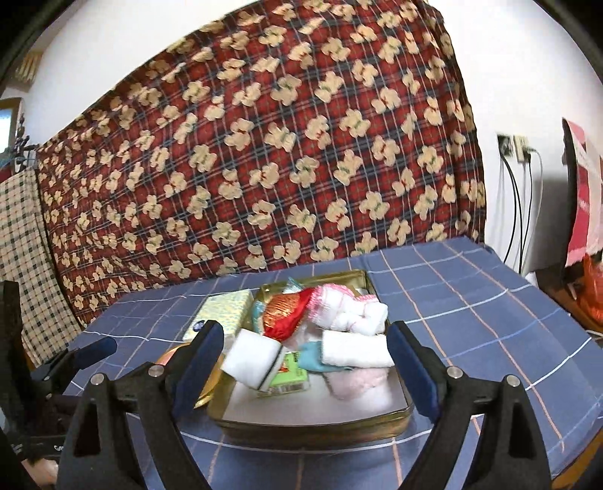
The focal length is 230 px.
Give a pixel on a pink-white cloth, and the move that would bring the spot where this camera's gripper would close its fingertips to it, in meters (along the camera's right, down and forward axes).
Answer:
[350,310], offset (0.054, 0.025, 0.141)

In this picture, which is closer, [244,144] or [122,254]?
[244,144]

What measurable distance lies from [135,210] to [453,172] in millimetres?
912

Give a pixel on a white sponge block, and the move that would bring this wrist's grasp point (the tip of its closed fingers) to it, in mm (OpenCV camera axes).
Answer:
(253,357), offset (-54, 66, 93)

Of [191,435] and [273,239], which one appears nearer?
[191,435]

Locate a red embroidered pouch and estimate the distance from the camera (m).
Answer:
(285, 313), 0.290 m

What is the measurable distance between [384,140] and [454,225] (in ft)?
1.021

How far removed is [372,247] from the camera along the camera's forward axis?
0.593 metres

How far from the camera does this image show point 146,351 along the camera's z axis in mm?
352

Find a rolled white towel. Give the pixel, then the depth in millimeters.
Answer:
(356, 348), 210 millimeters

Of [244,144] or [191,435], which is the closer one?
[191,435]

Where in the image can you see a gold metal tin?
(396,418)

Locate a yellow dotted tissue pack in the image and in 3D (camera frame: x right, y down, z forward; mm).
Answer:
(222, 310), at (-132, 83, 353)

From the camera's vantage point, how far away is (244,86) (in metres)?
0.428

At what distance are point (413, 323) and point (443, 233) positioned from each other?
374 millimetres

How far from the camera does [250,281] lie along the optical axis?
0.574 meters

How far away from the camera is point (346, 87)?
43.7 cm

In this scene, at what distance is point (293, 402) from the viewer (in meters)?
0.226

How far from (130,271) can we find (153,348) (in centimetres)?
44.9

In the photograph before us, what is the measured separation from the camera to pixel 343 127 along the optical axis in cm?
48.1

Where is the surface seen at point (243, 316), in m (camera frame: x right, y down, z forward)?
(-0.094, 0.088, 0.343)

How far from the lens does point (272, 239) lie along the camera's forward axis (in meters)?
0.592

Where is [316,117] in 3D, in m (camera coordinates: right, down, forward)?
(0.027, -0.334, 0.468)
